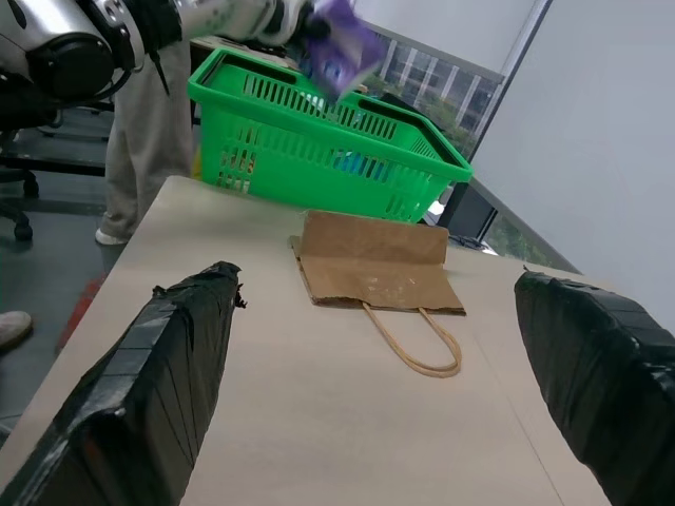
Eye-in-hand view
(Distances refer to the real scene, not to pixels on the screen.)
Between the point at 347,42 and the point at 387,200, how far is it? Best guess: 212 millimeters.
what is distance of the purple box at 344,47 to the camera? I'd estimate 432 millimeters.
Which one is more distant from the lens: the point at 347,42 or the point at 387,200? The point at 387,200 is more distant.
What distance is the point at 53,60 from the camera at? 269 millimeters from the camera.
